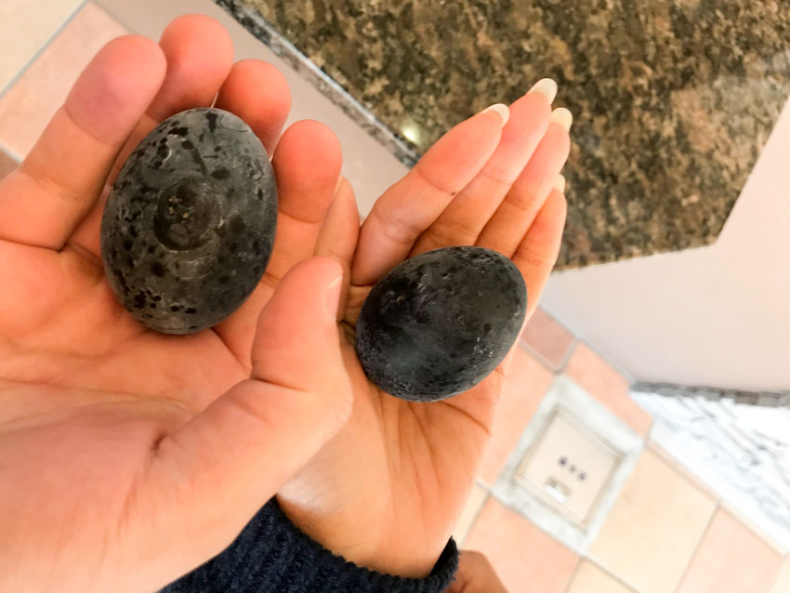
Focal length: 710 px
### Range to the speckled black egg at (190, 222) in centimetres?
Approximately 17.8 centimetres.

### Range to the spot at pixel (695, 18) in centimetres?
Approximately 26.7 centimetres.

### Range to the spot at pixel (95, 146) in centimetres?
Approximately 18.7 centimetres.

